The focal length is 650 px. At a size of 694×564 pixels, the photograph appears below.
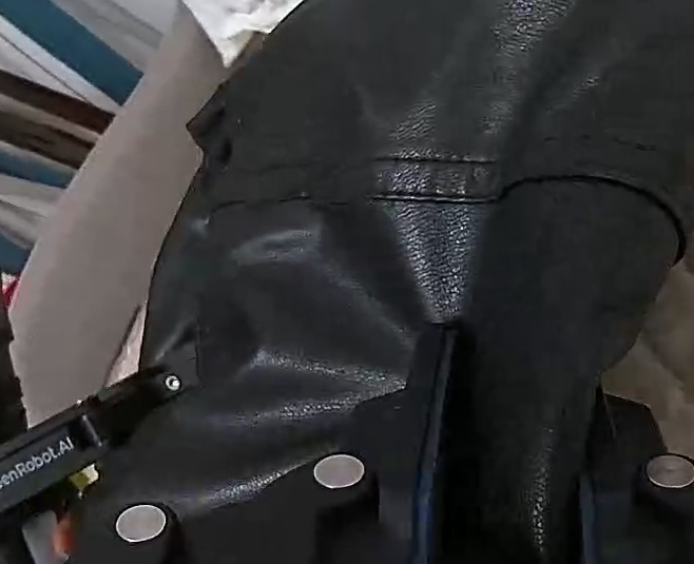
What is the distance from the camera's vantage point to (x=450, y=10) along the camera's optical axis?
0.127 metres

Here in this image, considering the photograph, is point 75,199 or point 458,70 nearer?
point 458,70

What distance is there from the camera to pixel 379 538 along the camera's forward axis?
0.245 ft

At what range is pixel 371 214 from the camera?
0.432 feet

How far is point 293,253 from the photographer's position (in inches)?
5.73

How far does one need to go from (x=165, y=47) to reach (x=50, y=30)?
757mm

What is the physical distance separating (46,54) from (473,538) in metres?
1.540

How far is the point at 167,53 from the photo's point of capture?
2.589 ft

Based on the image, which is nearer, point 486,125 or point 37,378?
point 486,125

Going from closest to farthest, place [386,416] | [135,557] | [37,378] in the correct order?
[135,557] < [386,416] < [37,378]

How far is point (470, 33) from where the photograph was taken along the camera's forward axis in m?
0.121

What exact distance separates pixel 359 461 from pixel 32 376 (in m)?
0.690

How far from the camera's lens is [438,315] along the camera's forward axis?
0.374ft

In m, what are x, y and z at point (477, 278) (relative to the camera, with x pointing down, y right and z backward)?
(0.000, 0.022, -0.109)

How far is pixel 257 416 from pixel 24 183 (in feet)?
4.716

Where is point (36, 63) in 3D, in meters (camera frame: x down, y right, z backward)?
(-0.475, -0.768, -1.372)

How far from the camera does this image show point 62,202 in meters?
0.732

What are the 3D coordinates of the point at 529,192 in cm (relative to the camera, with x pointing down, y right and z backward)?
(-1.5, 3.1, -10.6)

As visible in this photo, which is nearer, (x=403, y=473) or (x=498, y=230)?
(x=403, y=473)

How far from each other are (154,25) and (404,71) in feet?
5.287

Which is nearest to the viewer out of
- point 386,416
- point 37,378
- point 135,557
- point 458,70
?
point 135,557

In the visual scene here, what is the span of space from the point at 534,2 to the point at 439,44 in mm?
21

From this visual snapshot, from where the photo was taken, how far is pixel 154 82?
772 millimetres
